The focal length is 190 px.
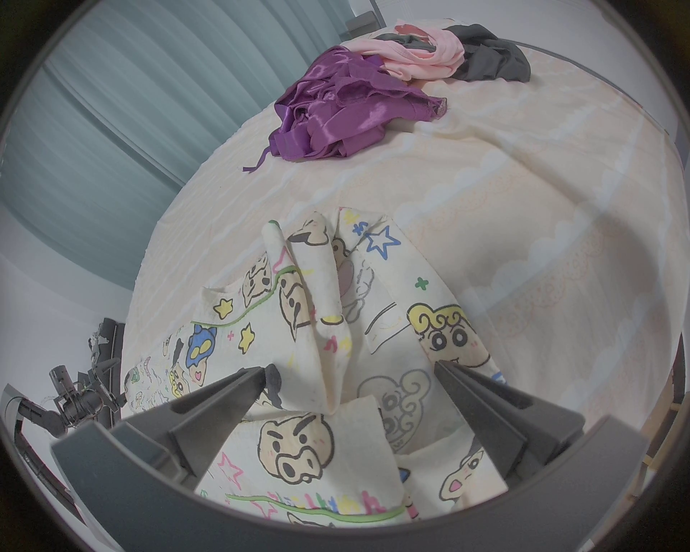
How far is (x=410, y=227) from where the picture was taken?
0.398 feet

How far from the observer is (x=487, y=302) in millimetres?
85

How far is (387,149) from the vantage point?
16.0 cm

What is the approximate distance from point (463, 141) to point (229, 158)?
63.9 centimetres

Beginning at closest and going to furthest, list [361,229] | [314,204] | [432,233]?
[432,233] < [361,229] < [314,204]

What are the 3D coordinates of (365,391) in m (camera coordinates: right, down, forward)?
(0.012, 0.065, 0.095)

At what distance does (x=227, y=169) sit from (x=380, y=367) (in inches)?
22.66

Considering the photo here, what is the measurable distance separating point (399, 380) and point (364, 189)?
14.5 cm

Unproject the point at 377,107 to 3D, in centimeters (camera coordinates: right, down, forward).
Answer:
(3.2, -16.4, 14.1)

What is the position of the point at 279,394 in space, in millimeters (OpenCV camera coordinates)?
(-36, 65, 90)

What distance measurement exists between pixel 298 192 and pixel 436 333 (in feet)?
0.616

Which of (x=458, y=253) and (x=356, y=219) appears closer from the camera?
(x=458, y=253)

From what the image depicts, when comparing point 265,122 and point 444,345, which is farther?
point 265,122

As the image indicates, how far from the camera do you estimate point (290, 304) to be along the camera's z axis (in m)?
0.101

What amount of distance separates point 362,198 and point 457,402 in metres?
0.151

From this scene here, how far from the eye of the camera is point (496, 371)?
0.231ft

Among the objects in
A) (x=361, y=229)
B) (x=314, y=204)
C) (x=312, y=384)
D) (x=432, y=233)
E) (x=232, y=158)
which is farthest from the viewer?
(x=232, y=158)

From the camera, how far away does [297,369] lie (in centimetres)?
8.9

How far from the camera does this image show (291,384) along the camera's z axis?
8.8 cm

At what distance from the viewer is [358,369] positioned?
10.2cm

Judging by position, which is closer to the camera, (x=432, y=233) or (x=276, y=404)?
(x=276, y=404)

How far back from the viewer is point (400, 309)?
0.105m
